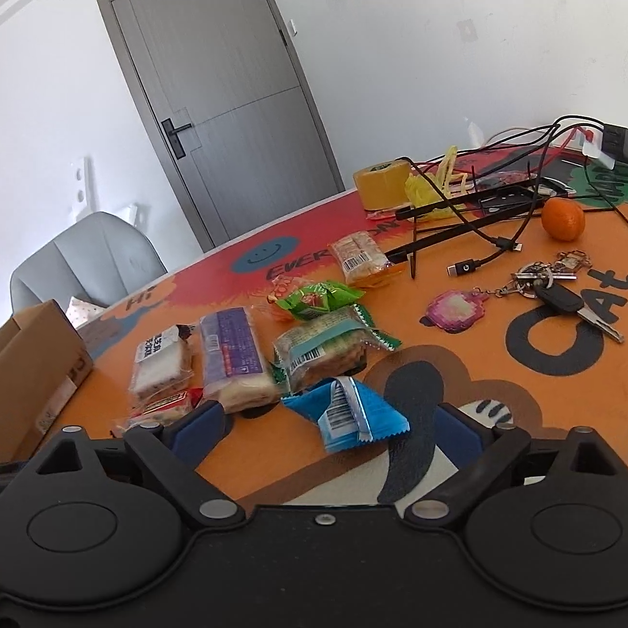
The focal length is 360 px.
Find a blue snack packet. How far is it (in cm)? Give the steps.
Pixel: (351, 415)
Edges: (334, 378), (357, 446)
Size in the image = √((357 − 334)² + (446 − 378)²) = 72 px
Physical size ≈ 3.7 cm
Depth = focal length × physical size ÷ size in the image = 360 × 3.7 ÷ 72 = 18.5 cm
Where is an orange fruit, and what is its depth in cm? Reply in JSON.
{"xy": [563, 217], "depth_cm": 25.8}
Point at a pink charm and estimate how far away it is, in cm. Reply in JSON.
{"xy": [453, 310], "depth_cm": 24.8}
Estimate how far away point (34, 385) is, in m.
0.284
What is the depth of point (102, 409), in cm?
29.8
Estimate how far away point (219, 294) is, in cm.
41.5
